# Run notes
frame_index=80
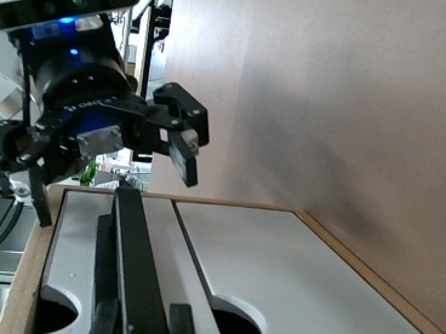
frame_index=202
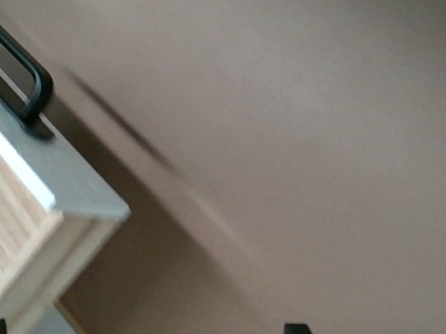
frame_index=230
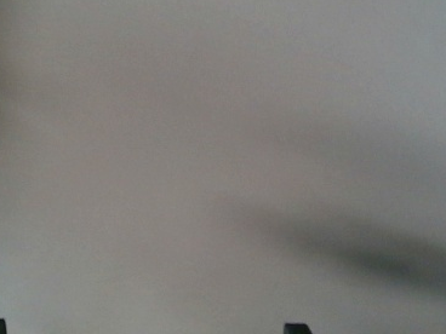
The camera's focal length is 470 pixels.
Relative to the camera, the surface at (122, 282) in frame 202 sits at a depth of 42.9 cm.
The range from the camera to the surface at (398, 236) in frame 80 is 28.3 cm.
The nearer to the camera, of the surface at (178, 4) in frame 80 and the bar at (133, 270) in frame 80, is the bar at (133, 270) in frame 80.
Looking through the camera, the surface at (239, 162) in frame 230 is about 50.3 cm away.
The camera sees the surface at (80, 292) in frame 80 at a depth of 20.5 cm.
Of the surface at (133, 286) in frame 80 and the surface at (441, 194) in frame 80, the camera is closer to the surface at (133, 286) in frame 80.
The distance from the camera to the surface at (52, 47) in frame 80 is 32.7 cm.
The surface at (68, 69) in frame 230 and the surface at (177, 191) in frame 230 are 17.5 cm apart.
